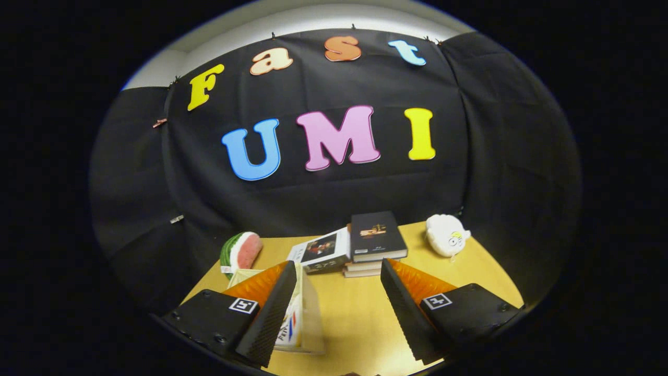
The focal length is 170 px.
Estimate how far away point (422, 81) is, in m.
0.65
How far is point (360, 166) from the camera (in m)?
0.80
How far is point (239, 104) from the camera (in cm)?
67.4
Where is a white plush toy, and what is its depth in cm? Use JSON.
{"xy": [449, 235], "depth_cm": 47.7}
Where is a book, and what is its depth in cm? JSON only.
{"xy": [377, 241], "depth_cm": 51.0}
